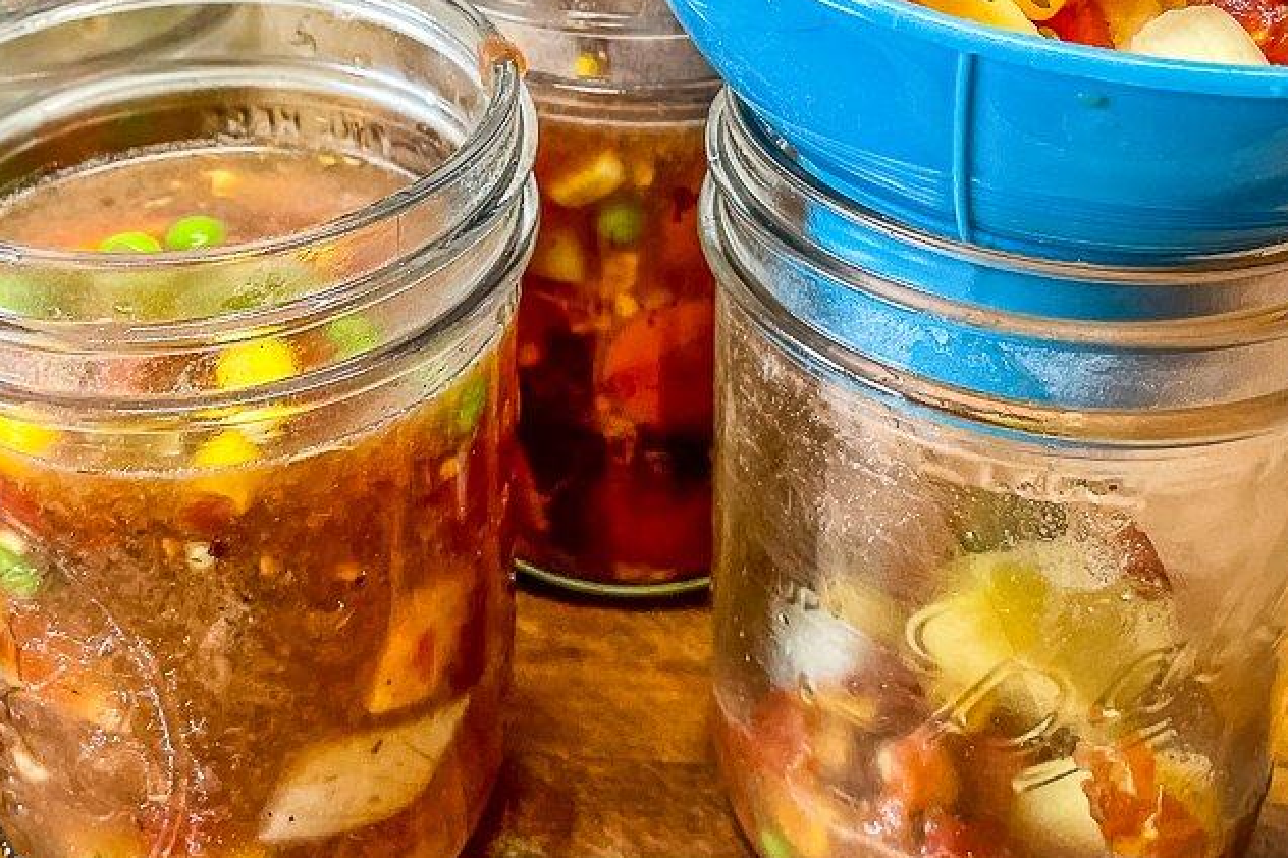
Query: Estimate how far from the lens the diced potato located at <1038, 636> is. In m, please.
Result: 0.367m
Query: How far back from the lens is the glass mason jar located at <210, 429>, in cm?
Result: 35.7cm
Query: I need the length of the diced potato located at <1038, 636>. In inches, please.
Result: 1.3in
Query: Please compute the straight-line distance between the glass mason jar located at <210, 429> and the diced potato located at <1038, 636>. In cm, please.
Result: 11.0cm
